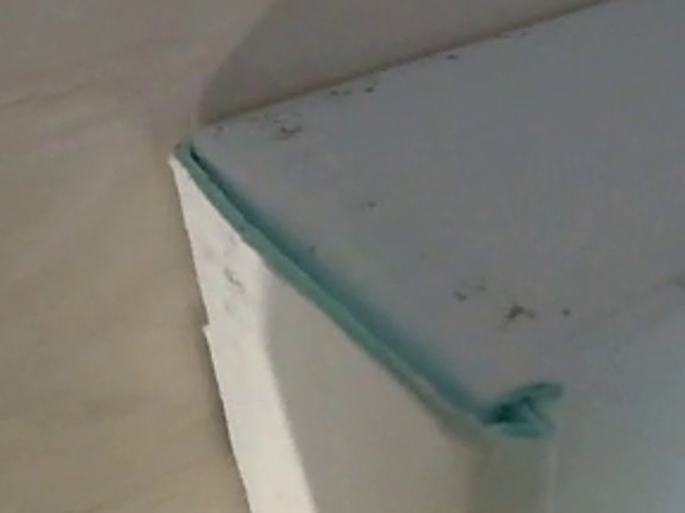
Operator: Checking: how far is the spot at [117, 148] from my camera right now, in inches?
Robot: 3.0
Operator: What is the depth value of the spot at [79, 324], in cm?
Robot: 8.2
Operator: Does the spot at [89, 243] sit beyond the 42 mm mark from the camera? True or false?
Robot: true
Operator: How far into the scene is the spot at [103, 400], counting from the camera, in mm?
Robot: 86
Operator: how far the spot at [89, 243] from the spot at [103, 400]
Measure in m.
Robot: 0.016
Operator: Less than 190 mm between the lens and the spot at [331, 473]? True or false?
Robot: true
